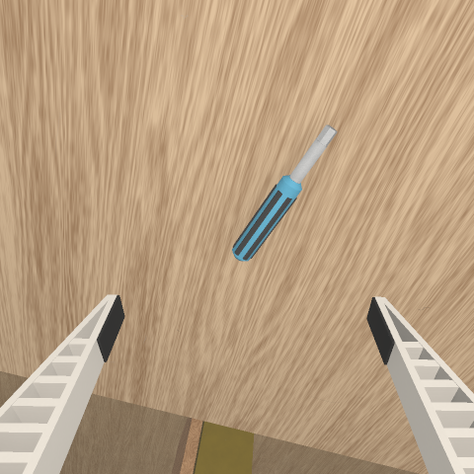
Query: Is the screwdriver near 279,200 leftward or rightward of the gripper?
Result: Right.
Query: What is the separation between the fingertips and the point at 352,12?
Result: 16.0 centimetres.
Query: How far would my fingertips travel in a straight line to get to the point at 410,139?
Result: 15.0 centimetres.
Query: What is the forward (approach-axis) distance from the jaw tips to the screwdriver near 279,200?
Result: 9.4 centimetres.
